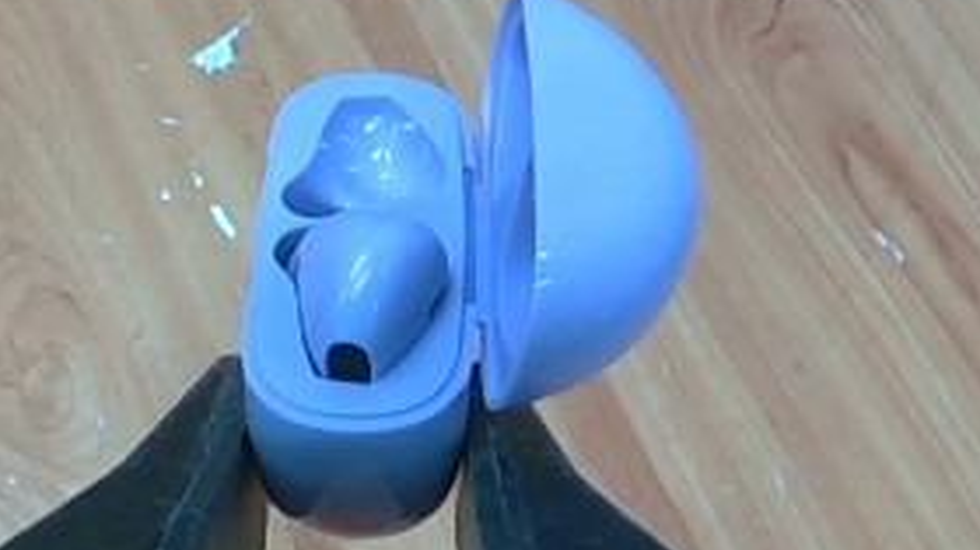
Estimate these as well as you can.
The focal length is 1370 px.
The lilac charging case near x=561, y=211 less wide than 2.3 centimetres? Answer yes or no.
no
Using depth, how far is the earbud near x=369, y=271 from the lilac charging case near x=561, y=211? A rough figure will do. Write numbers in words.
two centimetres
